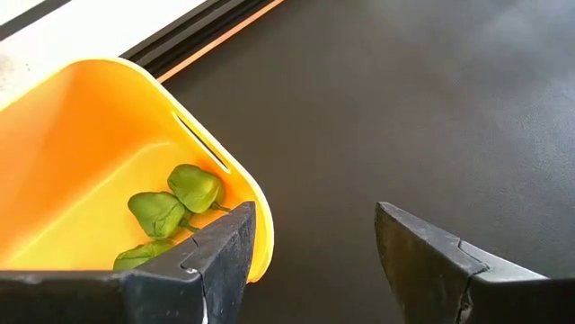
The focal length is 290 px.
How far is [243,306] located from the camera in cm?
19.6

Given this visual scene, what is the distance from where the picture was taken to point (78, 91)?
160 millimetres

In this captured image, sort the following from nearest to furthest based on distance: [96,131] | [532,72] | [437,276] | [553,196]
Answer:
1. [437,276]
2. [96,131]
3. [553,196]
4. [532,72]

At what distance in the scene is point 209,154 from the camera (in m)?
0.176

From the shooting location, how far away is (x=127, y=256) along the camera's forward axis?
175 millimetres

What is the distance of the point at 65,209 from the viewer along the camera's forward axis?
0.201 m

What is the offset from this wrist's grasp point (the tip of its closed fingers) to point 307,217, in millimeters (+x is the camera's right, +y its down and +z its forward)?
(3, 19, 102)

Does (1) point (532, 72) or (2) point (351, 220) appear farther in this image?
(1) point (532, 72)

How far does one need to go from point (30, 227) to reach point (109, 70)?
0.419ft

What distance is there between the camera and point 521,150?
22.7cm

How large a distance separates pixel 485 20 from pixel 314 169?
210 millimetres

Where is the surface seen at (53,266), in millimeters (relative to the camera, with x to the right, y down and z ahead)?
(-160, 69, 194)

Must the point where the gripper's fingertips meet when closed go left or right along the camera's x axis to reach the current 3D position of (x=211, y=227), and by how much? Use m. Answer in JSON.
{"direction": "left", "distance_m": 0.032}

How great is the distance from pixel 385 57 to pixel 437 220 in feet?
0.458

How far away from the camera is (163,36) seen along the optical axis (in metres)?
0.230

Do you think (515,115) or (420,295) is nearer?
(420,295)

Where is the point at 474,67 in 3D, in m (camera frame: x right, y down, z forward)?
(0.158, -0.083, 0.246)

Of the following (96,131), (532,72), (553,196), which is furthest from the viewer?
(532,72)

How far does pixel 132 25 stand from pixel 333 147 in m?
0.198

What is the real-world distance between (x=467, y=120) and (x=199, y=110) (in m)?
0.216

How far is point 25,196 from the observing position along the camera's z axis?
0.180 metres

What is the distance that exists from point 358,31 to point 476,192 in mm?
163

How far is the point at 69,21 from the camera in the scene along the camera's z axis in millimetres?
248

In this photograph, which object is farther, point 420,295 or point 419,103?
point 419,103

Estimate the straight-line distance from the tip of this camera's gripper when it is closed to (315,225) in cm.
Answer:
10.4

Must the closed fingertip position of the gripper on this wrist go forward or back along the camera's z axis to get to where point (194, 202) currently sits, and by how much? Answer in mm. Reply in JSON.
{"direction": "forward", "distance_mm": 74}

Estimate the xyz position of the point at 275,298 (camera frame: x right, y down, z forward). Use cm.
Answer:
(-1.0, 9.1, 19.7)
